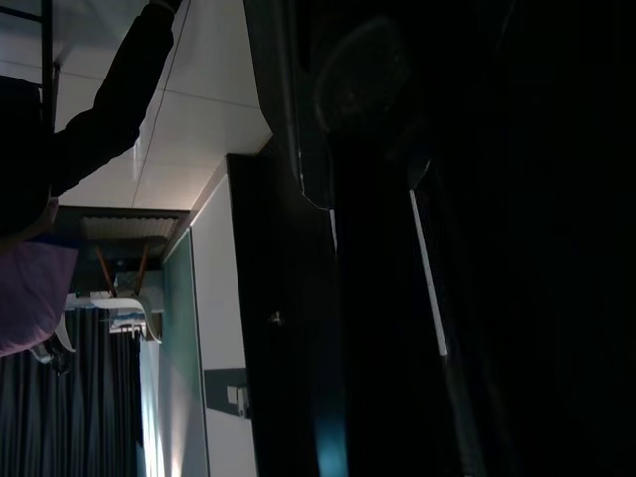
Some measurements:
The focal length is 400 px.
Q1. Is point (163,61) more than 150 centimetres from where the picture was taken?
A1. no

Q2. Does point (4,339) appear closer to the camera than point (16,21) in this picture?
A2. yes

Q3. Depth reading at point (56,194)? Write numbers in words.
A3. ninety-one centimetres

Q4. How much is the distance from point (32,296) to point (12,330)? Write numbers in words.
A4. eight centimetres

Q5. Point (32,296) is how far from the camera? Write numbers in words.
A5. eighty-six centimetres

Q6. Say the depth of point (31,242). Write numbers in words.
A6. eighty-eight centimetres

